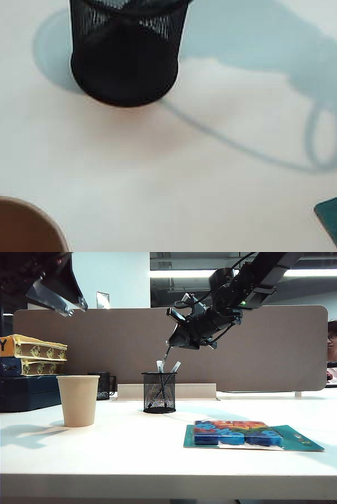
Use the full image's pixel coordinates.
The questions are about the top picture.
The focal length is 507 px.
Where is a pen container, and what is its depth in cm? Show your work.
Position in the image: (128, 20)
Opposite edges: (71, 11), (186, 11)
Apparent size = 186 - 71 = 115 px
True size ≈ 7.3 cm
Depth = focal length * true size / apparent size = 507 * 7.3 / 115 = 32.2 cm
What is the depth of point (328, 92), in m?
0.41
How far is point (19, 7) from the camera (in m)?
0.42
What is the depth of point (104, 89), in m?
0.37
